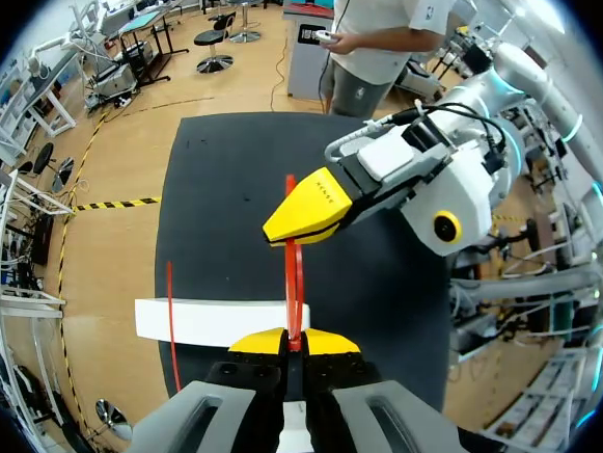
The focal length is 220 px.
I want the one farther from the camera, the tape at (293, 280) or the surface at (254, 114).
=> surface at (254, 114)
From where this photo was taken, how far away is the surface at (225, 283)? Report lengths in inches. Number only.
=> 15.5
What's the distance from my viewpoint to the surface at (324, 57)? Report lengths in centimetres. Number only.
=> 115.2
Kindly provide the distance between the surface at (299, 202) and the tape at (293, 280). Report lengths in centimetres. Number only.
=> 4.2
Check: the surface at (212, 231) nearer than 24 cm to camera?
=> No.
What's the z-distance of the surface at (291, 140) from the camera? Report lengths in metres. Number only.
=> 0.507
